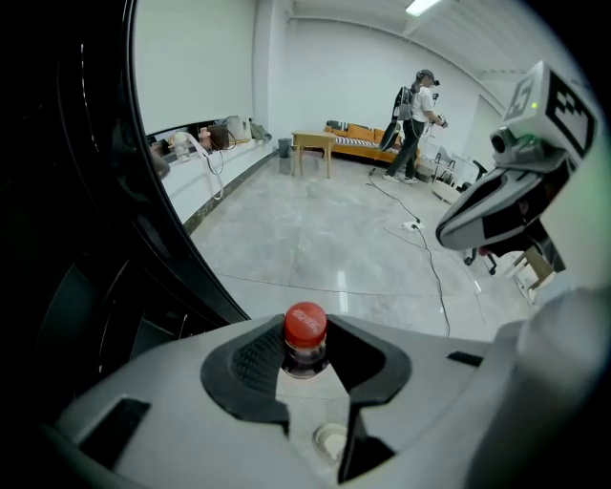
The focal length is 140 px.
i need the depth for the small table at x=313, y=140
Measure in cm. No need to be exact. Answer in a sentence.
It's 133 centimetres away.

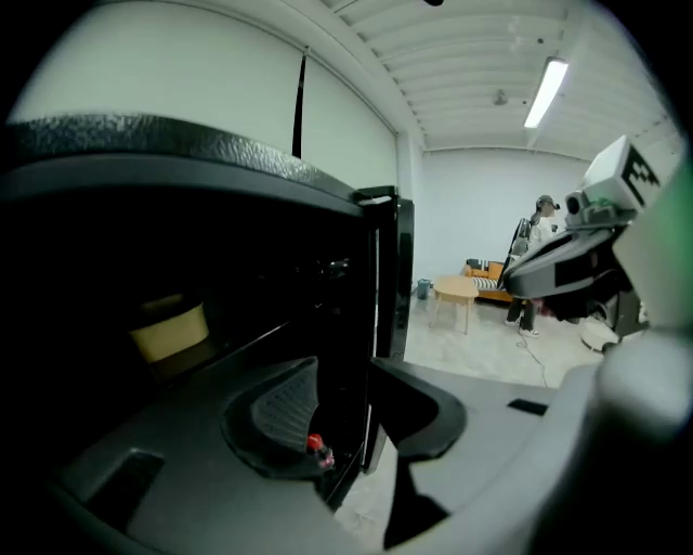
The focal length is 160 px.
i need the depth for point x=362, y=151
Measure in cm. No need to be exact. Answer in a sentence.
It's 145 centimetres away.

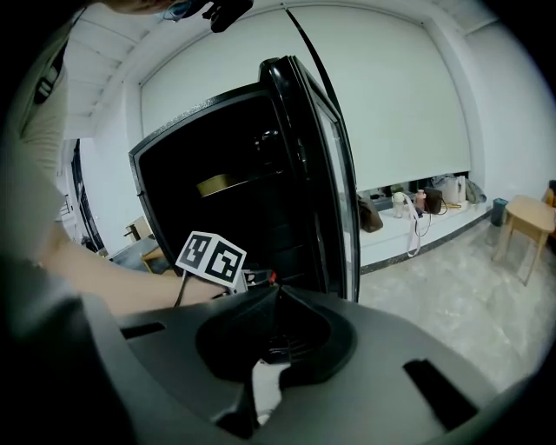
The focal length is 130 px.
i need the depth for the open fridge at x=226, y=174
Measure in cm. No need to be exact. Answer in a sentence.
It's 38 centimetres away.

